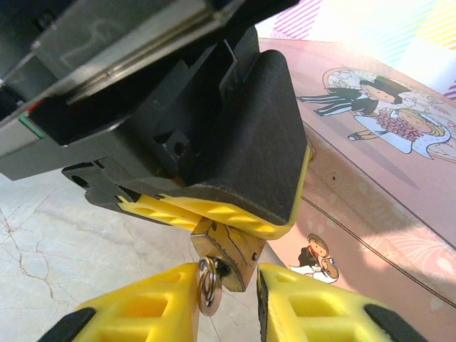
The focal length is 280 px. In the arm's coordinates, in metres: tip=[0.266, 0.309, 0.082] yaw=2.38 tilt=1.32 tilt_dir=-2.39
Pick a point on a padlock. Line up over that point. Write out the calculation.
Padlock: at (228, 249)
Going straight down, the gripper lands at: (229, 277)
Offset right in the picture ≈ -0.001 m
Offset up in the picture ≈ 0.008 m
Picture right, in the arm's axes = (cos(yaw), sin(yaw)) = (cos(2.38), sin(2.38)) = (-0.724, 0.690)
Picture up, in the arm's axes = (-sin(yaw), cos(yaw)) = (-0.690, -0.724)
Move = offset right · picture right + offset up · picture up = -0.001 · (-0.724, 0.690) + 0.008 · (-0.690, -0.724) = (-0.005, -0.006) m
Goal = tip + move = (0.266, 0.309) + (-0.005, -0.006) = (0.261, 0.303) m
Length of the move = √((-0.005)² + (-0.006)²) = 0.008 m
Lined up to begin with (within 0.02 m)? 0.008 < 0.02, so yes
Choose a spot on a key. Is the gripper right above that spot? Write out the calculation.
Key: at (209, 283)
Going straight down, the gripper lands at: (229, 277)
Offset right in the picture ≈ -0.006 m
Offset up in the picture ≈ -0.003 m
Picture right, in the arm's axes = (cos(yaw), sin(yaw)) = (cos(2.38), sin(2.38)) = (-0.724, 0.690)
Picture up, in the arm's axes = (-sin(yaw), cos(yaw)) = (-0.690, -0.724)
Move = offset right · picture right + offset up · picture up = -0.006 · (-0.724, 0.690) + (-0.003) · (-0.690, -0.724) = (0.006, -0.002) m
Goal = tip + move = (0.266, 0.309) + (0.006, -0.002) = (0.272, 0.307) m
Length of the move = √(0.006² + (-0.002)²) = 0.006 m
Lined up (within 0.02 m)? 0.006 < 0.02, so yes
